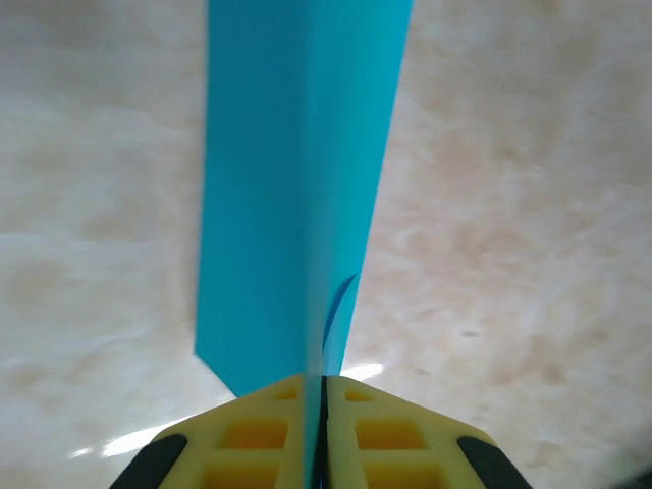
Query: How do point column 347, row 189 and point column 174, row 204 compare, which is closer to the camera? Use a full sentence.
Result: Of point column 347, row 189 and point column 174, row 204, the lower depth value goes to point column 174, row 204.
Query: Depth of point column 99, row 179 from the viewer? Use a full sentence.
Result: Measured from the camera, point column 99, row 179 is 21.5 cm away.
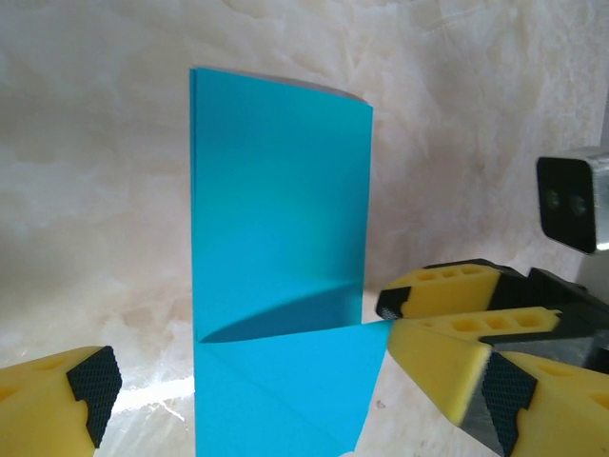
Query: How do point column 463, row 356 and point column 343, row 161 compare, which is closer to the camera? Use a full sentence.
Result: Of point column 463, row 356 and point column 343, row 161, the lower depth value goes to point column 463, row 356.
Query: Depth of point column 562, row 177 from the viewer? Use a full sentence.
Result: Measured from the camera, point column 562, row 177 is 16.8 cm away.
